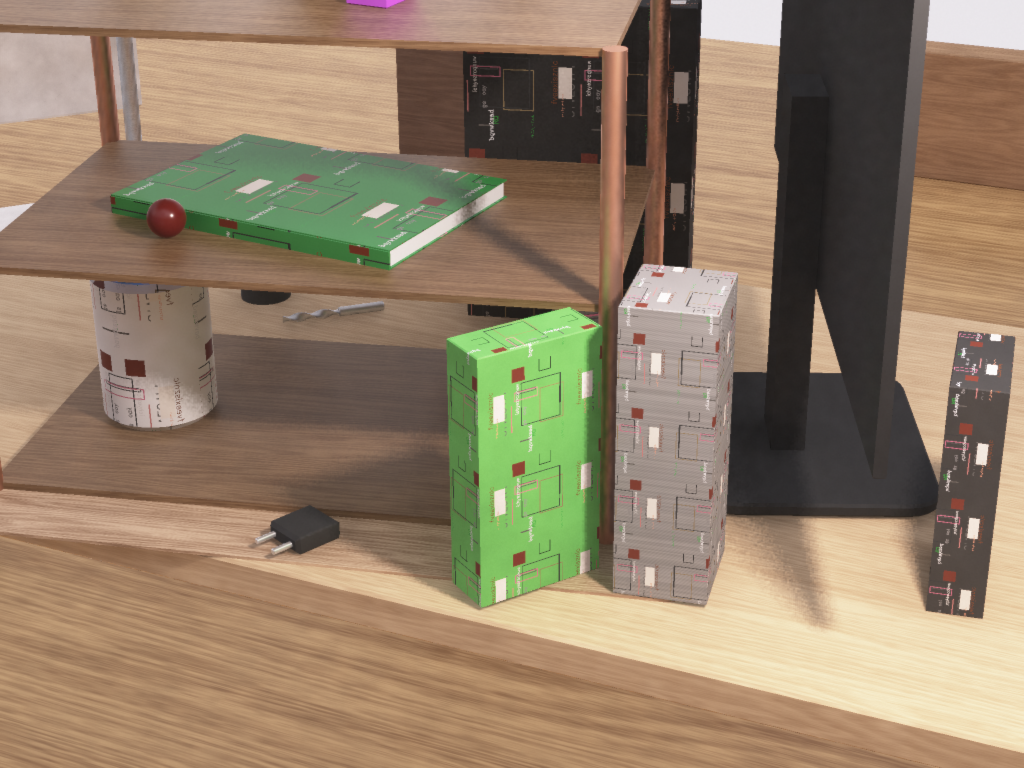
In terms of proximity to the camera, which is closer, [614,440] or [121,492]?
[614,440]

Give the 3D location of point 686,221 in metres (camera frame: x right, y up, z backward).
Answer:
(0.147, 0.137, -1.553)

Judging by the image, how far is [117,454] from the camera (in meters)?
1.374

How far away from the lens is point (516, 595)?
3.939 ft

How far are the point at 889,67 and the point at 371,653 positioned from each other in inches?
74.64

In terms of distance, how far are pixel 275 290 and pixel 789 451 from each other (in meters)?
0.402

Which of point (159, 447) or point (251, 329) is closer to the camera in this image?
point (159, 447)

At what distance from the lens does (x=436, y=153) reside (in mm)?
3527

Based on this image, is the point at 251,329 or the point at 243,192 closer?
the point at 243,192

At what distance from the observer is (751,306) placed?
1638 mm

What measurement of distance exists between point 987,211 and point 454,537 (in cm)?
352.6

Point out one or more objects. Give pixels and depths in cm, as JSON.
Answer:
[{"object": "monitor", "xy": [849, 268], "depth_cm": 115.6}, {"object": "box", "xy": [673, 431], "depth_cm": 114.2}]

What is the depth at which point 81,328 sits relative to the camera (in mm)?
1604

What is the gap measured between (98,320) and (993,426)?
2.171 feet

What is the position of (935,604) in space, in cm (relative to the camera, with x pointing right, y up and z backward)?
(27.2, -14.1, -118.1)

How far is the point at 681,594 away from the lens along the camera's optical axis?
1190 mm

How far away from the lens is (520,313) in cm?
161.4

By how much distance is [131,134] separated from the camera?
10.565 ft
